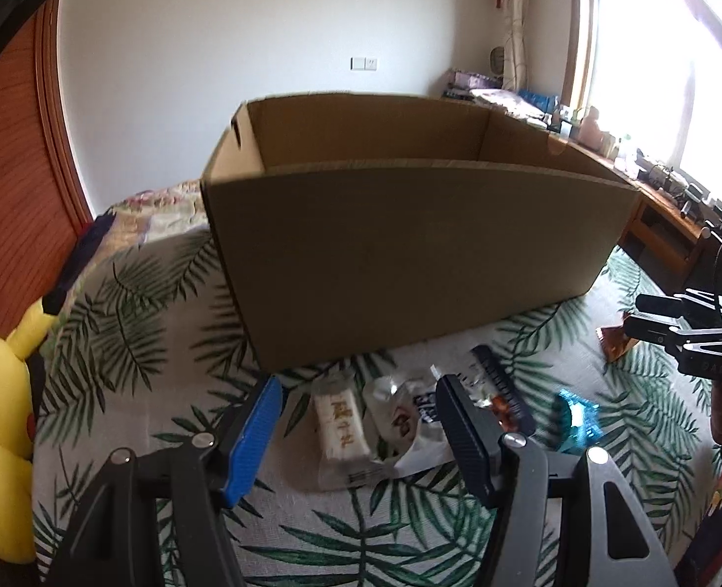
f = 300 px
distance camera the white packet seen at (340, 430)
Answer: 5.3 in.
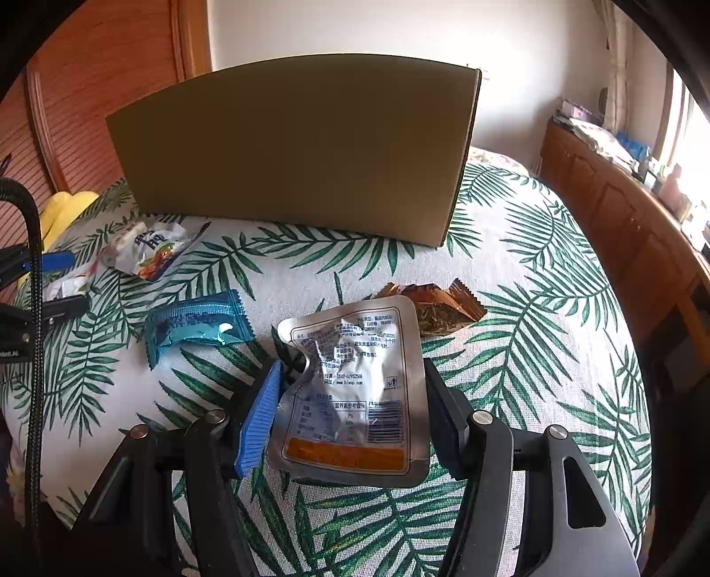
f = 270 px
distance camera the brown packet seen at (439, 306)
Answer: 4.7 in.
